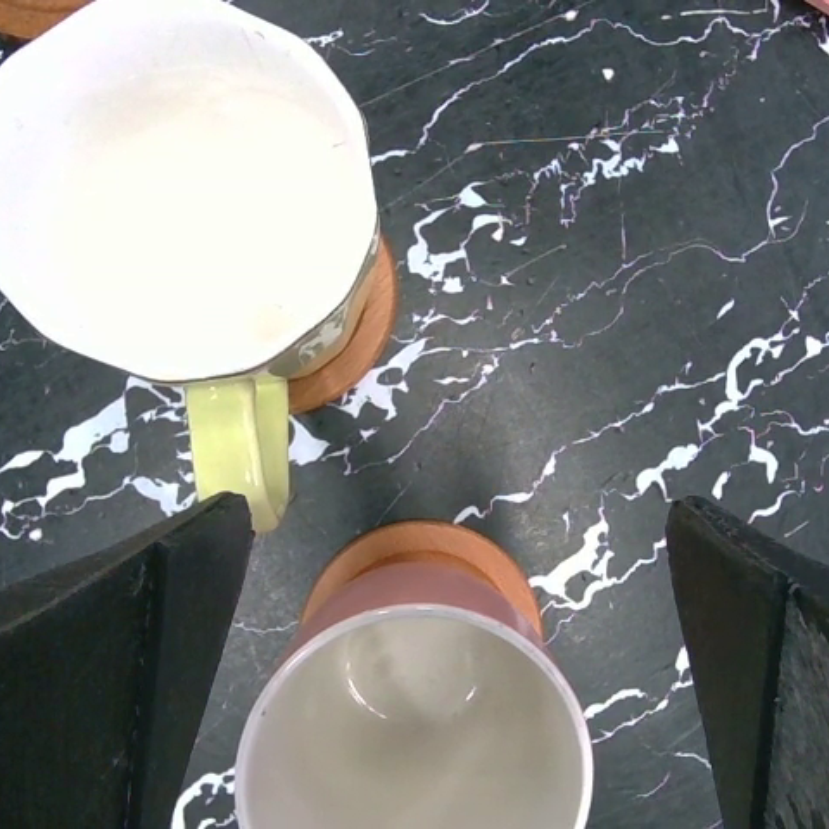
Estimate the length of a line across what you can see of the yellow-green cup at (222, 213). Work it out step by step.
True size ≈ 7.8 cm
Edge pixels: (78, 353), (347, 93)
Apparent size = √((347 − 78)² + (353 − 93)²) = 374 px
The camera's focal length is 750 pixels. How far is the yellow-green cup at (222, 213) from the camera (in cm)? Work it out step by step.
Distance = focal length × true size ÷ apparent size = 750 × 7.8 ÷ 374 = 15.6 cm
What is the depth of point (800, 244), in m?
0.298
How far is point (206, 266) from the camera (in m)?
0.162
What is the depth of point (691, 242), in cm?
29.3
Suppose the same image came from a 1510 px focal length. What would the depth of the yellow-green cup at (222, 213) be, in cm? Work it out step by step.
Distance = focal length × true size ÷ apparent size = 1510 × 7.8 ÷ 374 = 31.5 cm
